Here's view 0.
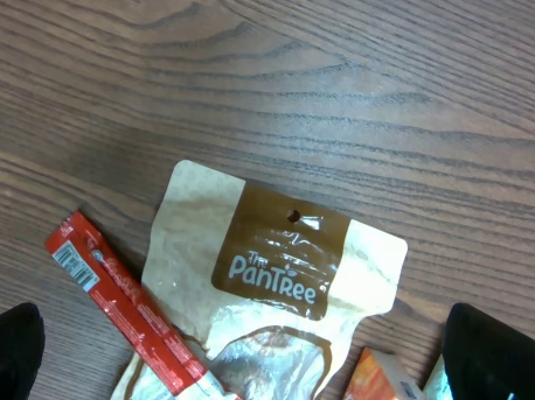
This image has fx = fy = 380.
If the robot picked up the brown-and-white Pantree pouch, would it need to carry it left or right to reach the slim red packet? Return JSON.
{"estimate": "left"}
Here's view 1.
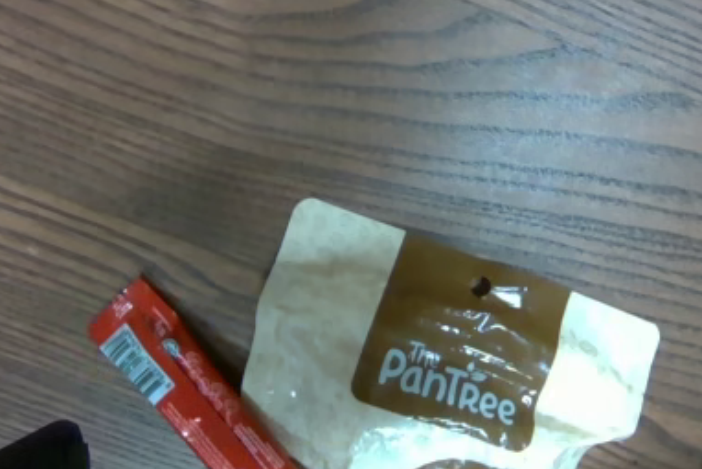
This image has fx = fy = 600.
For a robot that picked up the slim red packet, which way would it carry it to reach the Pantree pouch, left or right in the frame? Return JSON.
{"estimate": "right"}
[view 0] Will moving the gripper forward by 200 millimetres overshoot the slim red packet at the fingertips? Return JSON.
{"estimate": true}
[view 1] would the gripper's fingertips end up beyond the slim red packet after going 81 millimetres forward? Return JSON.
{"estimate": false}
